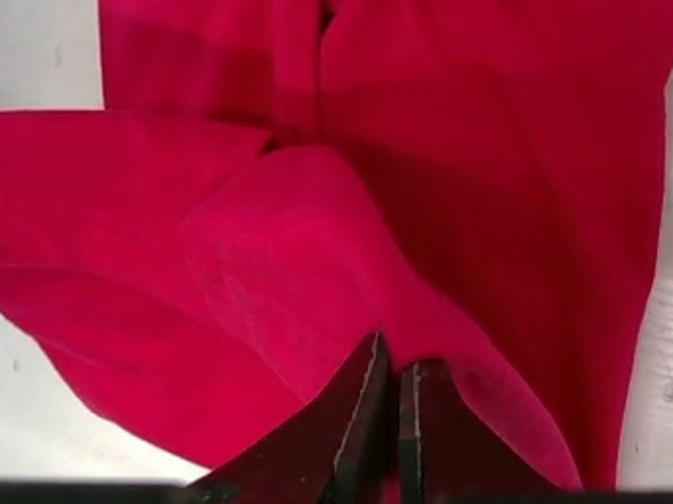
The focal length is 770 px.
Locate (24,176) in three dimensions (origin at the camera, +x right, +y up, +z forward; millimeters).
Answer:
(-84, 21, 221)

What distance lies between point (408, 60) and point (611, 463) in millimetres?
132

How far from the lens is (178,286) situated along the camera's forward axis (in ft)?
0.743

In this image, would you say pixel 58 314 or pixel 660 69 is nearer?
pixel 660 69

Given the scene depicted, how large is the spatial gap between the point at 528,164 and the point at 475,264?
0.035 metres

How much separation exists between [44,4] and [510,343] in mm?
222

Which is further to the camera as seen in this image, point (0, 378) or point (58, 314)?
point (0, 378)

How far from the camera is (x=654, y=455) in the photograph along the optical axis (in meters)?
0.219

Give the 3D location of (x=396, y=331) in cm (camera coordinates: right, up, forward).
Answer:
(1.1, -1.4, 13.7)

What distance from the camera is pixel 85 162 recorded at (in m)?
0.222

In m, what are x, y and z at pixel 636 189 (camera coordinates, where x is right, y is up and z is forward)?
(0.080, 0.017, 0.198)

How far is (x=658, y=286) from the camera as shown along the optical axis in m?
0.207

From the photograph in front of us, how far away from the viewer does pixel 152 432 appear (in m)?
0.308

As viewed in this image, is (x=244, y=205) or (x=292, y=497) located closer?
(x=292, y=497)

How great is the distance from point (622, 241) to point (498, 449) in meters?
0.133

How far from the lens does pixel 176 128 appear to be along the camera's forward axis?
0.734ft

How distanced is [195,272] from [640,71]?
0.415ft

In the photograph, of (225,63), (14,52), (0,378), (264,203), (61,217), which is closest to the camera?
(264,203)

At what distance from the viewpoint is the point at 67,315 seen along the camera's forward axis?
265 mm

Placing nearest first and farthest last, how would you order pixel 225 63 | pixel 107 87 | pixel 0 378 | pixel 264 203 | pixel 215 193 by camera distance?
pixel 264 203 → pixel 215 193 → pixel 225 63 → pixel 107 87 → pixel 0 378

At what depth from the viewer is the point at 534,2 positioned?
0.201 m

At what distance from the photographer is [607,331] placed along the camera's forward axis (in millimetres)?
210

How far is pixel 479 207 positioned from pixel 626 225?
43 mm
